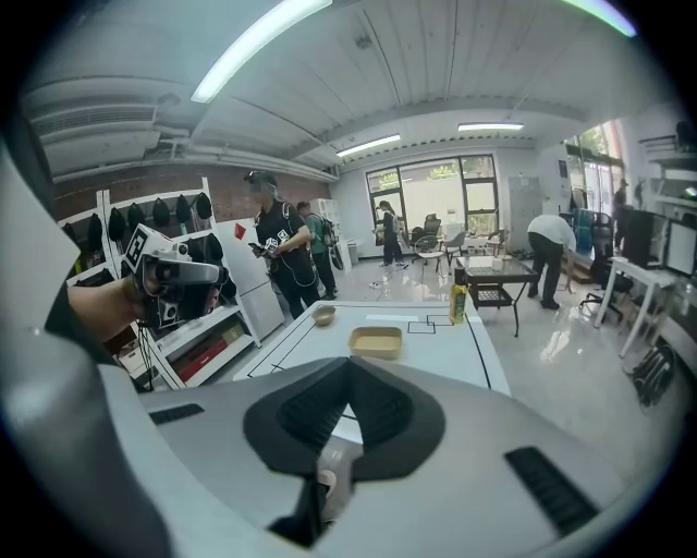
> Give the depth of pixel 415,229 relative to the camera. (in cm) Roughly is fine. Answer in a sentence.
The range from the camera to pixel 415,229 is 431 cm.
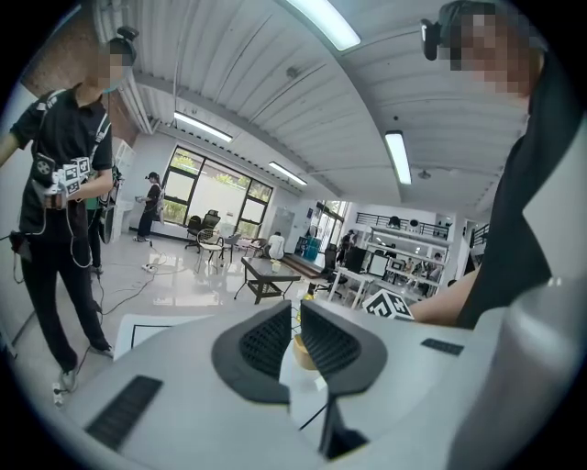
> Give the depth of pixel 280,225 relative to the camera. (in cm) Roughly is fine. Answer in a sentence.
The range from the camera to pixel 280,225 is 507 cm.
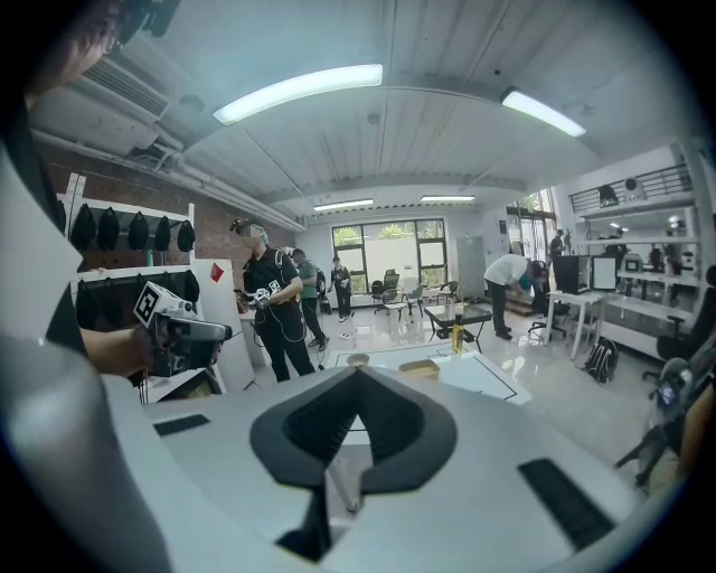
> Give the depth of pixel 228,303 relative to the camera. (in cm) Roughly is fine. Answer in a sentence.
The range from the camera to pixel 228,303 is 159 cm.
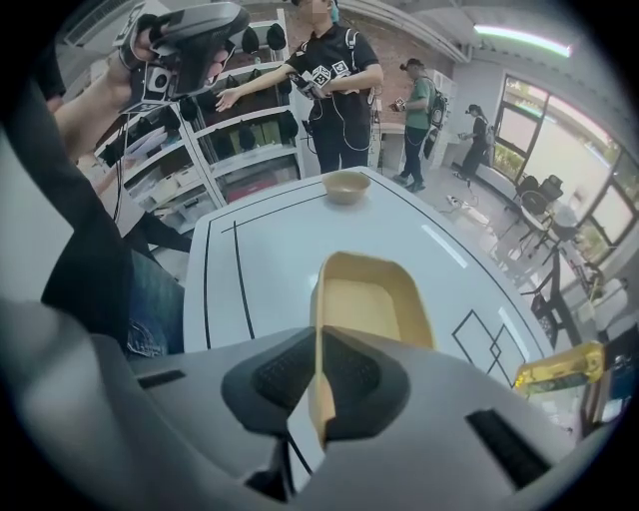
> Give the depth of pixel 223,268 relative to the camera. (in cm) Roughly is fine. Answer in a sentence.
The range from the camera to pixel 223,268 is 27 cm.
